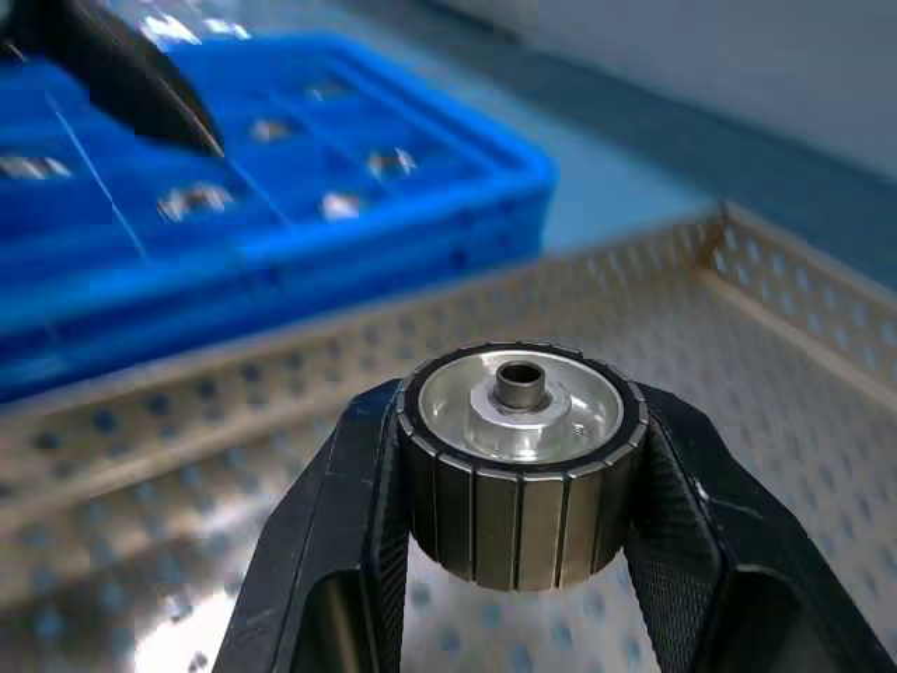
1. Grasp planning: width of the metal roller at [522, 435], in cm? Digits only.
3
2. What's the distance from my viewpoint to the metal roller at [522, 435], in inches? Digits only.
3
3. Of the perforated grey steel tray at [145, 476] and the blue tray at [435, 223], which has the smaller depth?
perforated grey steel tray
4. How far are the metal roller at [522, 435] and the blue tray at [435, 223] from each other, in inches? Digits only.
7
